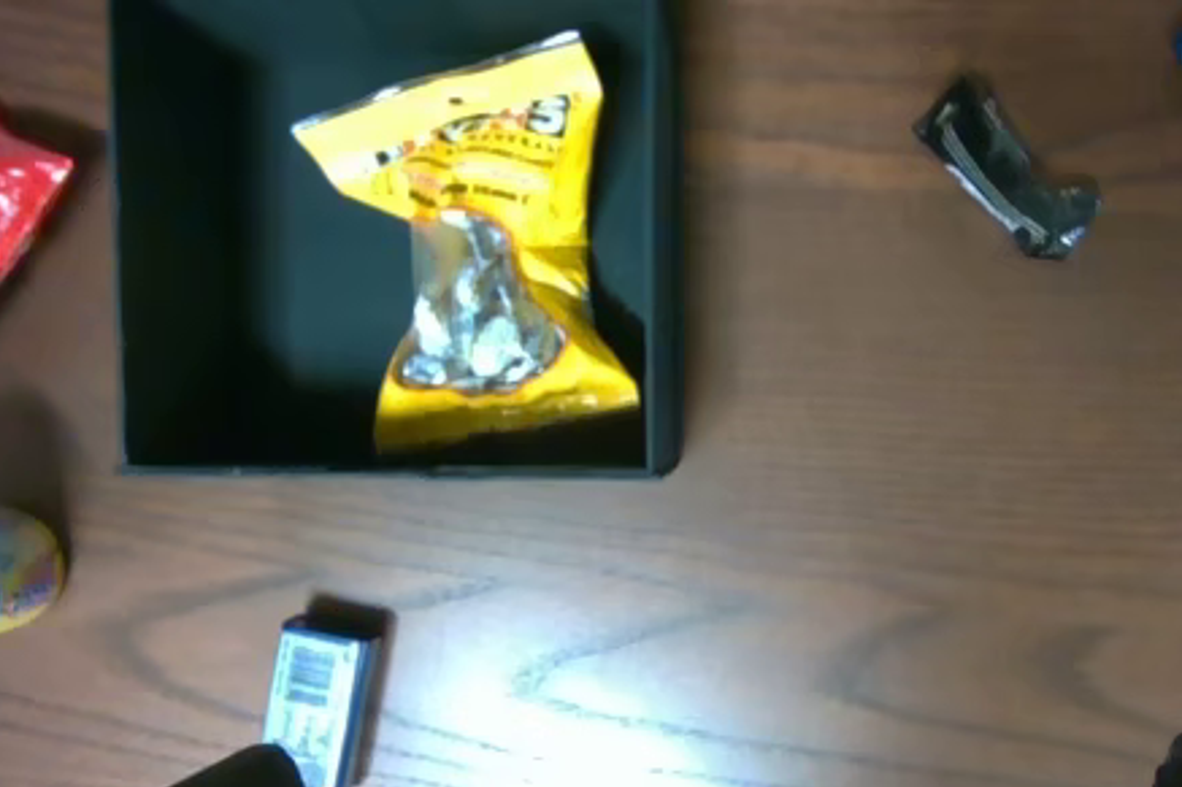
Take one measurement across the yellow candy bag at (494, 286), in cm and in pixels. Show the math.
Physical size ≈ 13.5 cm
Edges: (438, 76), (532, 426)
Apparent size = √((532 − 438)² + (426 − 76)²) = 362 px
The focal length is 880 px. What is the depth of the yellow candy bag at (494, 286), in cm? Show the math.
Distance = focal length × physical size / apparent size = 880 × 13.5 / 362 = 32.8 cm
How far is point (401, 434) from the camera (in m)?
0.353
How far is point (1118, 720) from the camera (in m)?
0.387
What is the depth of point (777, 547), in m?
0.387
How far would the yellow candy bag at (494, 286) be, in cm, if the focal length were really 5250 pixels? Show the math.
Distance = focal length × physical size / apparent size = 5250 × 13.5 / 362 = 195.8 cm
